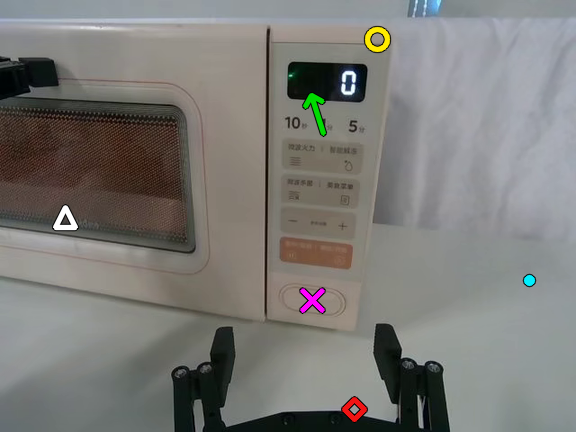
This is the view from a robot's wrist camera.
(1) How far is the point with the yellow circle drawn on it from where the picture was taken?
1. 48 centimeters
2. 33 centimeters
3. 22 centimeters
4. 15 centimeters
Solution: 3
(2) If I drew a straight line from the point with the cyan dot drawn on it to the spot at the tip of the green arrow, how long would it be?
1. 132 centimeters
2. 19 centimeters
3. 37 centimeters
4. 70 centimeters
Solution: 3
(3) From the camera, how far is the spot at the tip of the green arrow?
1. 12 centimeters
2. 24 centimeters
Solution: 2
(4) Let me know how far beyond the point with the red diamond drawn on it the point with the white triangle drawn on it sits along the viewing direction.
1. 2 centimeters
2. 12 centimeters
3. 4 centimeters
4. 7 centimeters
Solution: 4
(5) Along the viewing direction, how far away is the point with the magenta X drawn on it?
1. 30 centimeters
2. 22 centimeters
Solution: 1
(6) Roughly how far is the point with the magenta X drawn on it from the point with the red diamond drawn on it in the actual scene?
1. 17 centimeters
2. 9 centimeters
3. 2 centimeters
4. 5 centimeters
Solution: 2
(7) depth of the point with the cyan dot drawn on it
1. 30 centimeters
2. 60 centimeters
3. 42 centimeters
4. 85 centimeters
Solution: 3
